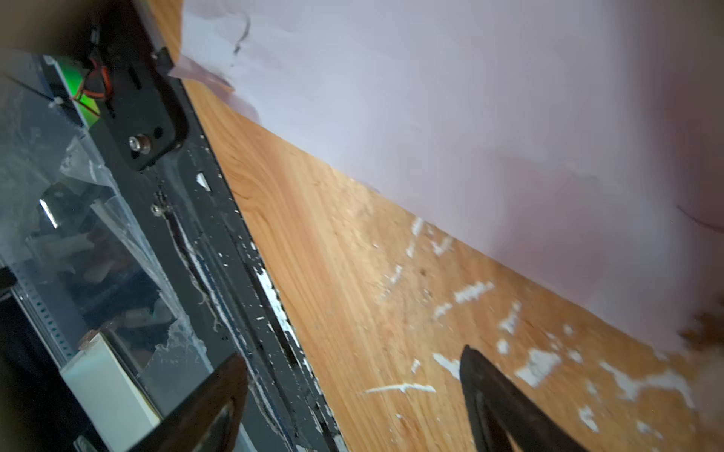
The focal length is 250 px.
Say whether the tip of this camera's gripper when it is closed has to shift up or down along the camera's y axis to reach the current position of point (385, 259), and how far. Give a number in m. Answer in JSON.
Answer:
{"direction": "up", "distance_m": 0.030}

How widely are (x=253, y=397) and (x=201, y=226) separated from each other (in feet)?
0.51

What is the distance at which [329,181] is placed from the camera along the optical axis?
145 mm

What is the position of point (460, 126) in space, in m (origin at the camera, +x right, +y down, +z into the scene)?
(0.047, -0.039, 0.114)

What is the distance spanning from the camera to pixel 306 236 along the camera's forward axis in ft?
0.53

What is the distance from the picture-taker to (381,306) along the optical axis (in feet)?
0.51

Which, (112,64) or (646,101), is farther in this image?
(112,64)

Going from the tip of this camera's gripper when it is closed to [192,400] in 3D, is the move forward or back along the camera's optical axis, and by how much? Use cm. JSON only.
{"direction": "back", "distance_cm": 2.4}

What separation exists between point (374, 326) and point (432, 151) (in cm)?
10.5

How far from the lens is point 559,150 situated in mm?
103

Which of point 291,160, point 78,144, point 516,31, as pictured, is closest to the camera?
point 516,31

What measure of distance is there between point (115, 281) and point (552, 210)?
0.39m

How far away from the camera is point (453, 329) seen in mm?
143

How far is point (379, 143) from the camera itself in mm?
129

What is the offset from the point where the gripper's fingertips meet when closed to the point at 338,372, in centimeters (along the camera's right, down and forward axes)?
(-1.2, 5.3, 9.1)

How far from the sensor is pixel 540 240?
0.11 m

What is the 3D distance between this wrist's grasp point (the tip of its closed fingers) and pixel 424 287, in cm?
6.2

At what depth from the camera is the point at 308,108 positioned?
13.8cm

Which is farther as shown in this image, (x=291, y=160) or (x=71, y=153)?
(x=71, y=153)

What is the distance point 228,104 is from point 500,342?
20.1 centimetres

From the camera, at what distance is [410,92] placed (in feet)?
0.39

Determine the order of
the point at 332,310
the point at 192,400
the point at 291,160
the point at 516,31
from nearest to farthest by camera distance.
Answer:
the point at 192,400 → the point at 516,31 → the point at 291,160 → the point at 332,310

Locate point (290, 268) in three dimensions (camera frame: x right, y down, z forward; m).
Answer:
(-0.044, 0.030, 0.175)

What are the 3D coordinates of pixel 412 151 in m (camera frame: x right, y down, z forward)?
(0.028, -0.032, 0.124)

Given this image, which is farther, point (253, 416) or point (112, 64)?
point (253, 416)

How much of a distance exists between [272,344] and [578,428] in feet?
0.66

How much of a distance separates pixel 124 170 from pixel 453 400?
0.962 feet
